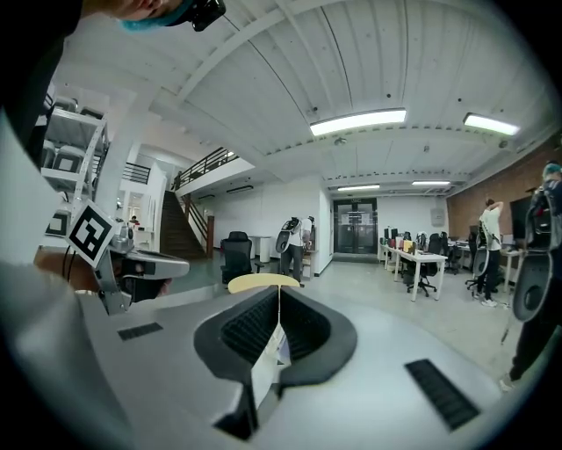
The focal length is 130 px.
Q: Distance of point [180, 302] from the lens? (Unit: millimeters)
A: 1357 mm
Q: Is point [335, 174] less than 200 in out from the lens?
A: yes
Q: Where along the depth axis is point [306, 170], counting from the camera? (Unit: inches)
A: 135.6 in
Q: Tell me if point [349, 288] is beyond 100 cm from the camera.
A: yes
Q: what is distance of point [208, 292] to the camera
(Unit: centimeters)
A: 175.7 cm
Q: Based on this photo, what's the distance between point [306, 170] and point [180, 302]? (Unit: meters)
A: 3.856 m
